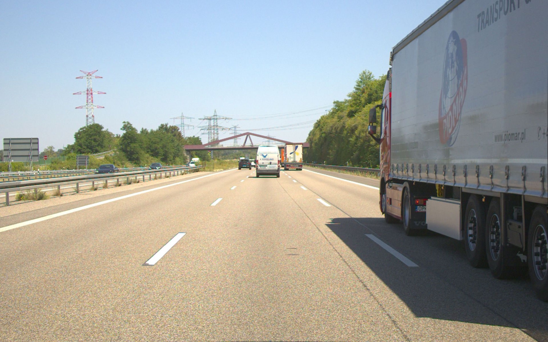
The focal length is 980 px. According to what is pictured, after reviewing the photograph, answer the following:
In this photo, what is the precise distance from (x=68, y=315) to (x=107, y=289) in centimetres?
190

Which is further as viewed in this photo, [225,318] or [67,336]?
[225,318]

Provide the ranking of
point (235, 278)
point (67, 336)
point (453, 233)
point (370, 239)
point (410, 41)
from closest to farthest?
1. point (67, 336)
2. point (235, 278)
3. point (453, 233)
4. point (370, 239)
5. point (410, 41)

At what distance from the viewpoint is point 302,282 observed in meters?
12.2

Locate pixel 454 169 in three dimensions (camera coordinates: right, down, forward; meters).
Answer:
(2.80, 0.03, 15.01)

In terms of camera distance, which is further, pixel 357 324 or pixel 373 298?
pixel 373 298

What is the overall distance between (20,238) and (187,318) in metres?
9.75

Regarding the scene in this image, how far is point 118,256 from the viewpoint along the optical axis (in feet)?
49.7

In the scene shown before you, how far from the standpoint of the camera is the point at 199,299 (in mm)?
10663

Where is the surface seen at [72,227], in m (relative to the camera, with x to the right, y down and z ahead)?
(-4.31, 1.30, 21.14)

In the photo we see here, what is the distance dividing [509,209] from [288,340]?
16.5 ft

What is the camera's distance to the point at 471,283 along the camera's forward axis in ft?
40.5

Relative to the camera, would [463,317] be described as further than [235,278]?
No

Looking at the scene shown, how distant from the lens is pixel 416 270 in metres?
13.6

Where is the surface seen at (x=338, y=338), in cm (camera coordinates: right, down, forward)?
(58, 148, 850)

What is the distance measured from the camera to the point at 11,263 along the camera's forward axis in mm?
14116

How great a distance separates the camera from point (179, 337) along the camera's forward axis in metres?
8.48

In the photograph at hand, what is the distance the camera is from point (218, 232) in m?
20.0

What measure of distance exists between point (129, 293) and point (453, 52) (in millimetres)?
7185

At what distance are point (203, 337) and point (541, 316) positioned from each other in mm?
3456

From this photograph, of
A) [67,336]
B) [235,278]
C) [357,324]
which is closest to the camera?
[67,336]

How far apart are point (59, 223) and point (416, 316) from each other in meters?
14.2

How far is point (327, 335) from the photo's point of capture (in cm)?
855
